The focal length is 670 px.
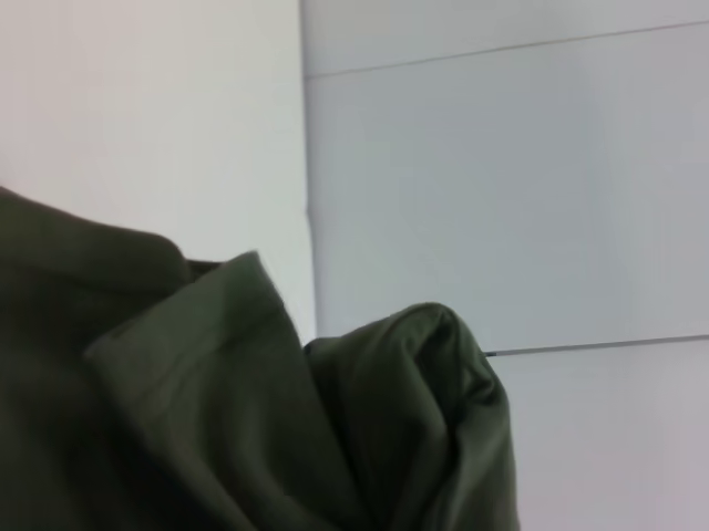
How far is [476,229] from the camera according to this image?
0.747 m

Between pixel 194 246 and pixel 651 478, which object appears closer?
pixel 194 246

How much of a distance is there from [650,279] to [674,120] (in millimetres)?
179

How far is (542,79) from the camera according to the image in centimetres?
77.3

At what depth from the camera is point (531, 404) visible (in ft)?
2.278

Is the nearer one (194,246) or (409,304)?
(194,246)

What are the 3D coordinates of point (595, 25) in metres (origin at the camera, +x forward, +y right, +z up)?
(0.776, 0.282, 0.278)

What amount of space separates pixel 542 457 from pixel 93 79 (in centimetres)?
55.8

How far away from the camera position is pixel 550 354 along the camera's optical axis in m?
0.701

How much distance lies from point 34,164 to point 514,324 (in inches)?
21.85

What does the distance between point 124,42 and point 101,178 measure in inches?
3.36

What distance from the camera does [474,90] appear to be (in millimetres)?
786

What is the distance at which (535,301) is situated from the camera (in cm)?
71.7

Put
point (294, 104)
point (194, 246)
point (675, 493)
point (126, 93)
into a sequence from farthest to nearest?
point (294, 104), point (675, 493), point (194, 246), point (126, 93)

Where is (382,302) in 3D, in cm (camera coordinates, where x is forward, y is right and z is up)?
(74.9, 4.0, -3.7)

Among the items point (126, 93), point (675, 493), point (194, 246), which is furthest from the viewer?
point (675, 493)

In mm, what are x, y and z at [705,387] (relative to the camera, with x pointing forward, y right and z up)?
(668, 351, -116)

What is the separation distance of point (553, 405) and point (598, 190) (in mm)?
235

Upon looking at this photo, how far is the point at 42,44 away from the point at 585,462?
1.990 ft

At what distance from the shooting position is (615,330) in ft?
2.281

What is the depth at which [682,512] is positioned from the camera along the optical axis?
25.56 inches

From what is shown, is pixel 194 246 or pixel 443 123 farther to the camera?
pixel 443 123

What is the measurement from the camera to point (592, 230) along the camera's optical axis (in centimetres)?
72.3
